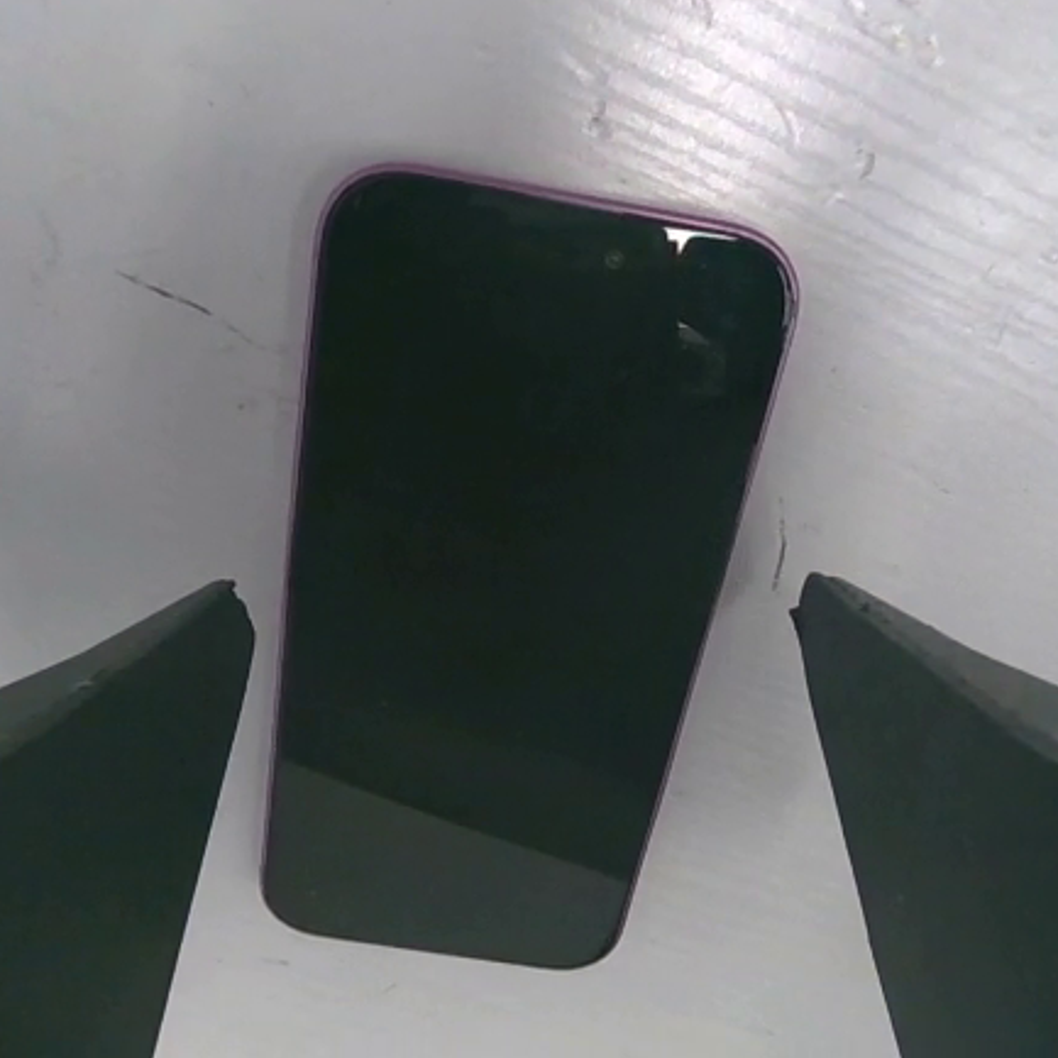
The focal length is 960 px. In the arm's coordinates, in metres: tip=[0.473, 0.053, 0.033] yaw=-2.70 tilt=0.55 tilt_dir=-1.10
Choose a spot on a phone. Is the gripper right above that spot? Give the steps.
Phone: pixel (536, 499)
Where the gripper would land: (526, 567)
Error right in the image: about 0.001 m
Error up in the image: about 0.012 m
Image right, in the arm's axes = (cos(yaw), sin(yaw)) = (cos(-2.70), sin(-2.70)) = (-0.904, -0.427)
Image up, in the arm's axes = (-sin(yaw), cos(yaw)) = (0.427, -0.904)
Move = error right * image right + error up * image up = 0.001 * (-0.904, -0.427) + 0.012 * (0.427, -0.904) = (0.004, -0.011) m
New position = tip + move = (0.473, 0.053) + (0.004, -0.011) = (0.477, 0.042) m
Distance to move = sqrt(0.004^2 + (-0.011)^2) = 0.012 m
Lined up (within 0.02 m)? 0.012 < 0.02, so yes
